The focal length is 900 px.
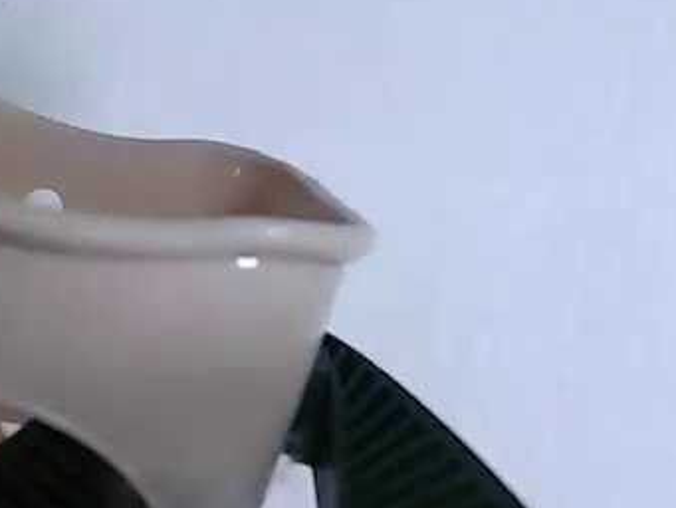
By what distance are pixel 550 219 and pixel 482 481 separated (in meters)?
0.18

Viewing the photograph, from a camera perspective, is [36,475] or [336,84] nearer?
[36,475]

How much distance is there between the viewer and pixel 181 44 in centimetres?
25.9

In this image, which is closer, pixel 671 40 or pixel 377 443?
pixel 377 443

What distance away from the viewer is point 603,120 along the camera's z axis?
27.8 cm

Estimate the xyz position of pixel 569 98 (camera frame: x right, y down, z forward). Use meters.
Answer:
(0.069, -0.047, 0.277)

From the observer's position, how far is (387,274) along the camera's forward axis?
0.26 metres

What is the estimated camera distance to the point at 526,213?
27.2cm

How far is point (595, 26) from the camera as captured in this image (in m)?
0.28

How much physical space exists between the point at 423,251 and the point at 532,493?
0.07 m

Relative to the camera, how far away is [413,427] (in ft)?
0.36

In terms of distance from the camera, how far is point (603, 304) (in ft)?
0.90

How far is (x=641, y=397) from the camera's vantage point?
10.83 inches

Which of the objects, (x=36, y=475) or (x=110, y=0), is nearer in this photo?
(x=36, y=475)

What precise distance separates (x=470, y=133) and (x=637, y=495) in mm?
113

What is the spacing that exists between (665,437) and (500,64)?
11.8cm

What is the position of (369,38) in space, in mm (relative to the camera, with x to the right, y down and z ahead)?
(10, -64, 268)

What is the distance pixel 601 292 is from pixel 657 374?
1.10 inches

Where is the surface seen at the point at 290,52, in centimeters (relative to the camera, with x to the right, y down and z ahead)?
(-1.4, -6.0, 26.4)

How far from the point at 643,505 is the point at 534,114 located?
11.6 cm

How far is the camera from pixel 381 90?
0.878ft
